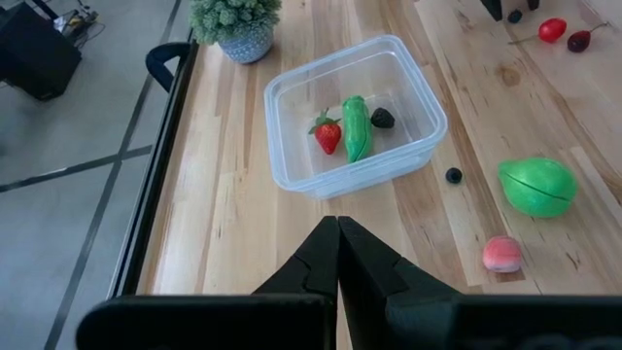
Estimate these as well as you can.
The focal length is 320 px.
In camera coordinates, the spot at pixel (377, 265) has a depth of 2.8 in.
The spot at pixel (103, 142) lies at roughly 92.1 in from the camera.
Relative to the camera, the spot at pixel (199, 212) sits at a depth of 15.7 in.
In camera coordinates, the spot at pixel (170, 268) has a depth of 14.5 in.
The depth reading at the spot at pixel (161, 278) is 14.4 in.
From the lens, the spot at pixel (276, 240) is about 13.4 in away.
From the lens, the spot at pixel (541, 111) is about 12.4 in away.
